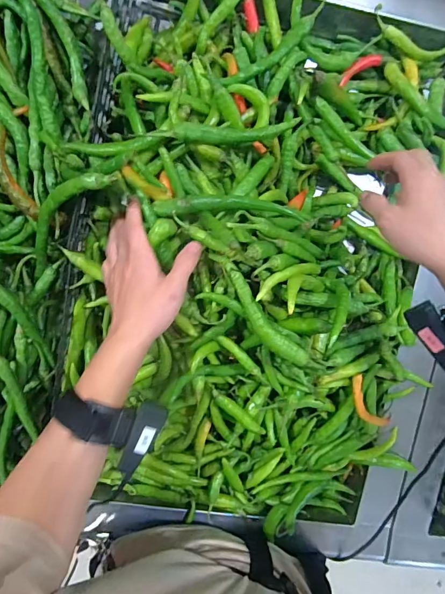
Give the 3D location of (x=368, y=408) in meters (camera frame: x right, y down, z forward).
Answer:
(0.199, 0.151, 0.536)

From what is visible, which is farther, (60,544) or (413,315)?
(413,315)

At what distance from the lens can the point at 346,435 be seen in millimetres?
578

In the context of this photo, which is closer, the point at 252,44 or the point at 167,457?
the point at 252,44

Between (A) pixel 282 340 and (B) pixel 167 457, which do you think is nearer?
(A) pixel 282 340

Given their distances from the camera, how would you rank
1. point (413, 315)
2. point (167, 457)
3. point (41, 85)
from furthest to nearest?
point (167, 457), point (41, 85), point (413, 315)

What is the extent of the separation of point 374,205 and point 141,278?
0.246 m

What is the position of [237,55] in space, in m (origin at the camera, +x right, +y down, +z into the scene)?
(0.019, -0.298, 0.487)

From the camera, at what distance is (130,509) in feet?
1.988

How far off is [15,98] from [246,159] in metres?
0.285

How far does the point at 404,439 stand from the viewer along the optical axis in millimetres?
619

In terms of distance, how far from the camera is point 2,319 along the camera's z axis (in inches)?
20.48

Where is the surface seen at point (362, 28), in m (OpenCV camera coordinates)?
(0.185, -0.355, 0.521)

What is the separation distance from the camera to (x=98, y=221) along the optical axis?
1.668 ft

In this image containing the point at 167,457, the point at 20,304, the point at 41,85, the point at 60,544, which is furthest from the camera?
the point at 167,457

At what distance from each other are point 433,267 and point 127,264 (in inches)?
11.71

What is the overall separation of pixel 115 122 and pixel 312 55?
0.269m

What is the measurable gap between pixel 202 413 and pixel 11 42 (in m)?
0.518

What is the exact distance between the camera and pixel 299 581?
1.651 feet

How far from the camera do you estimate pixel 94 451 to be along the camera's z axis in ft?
1.198

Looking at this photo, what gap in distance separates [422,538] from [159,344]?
0.549m

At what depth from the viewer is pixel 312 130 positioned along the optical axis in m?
0.501

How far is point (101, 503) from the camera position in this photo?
1.978ft
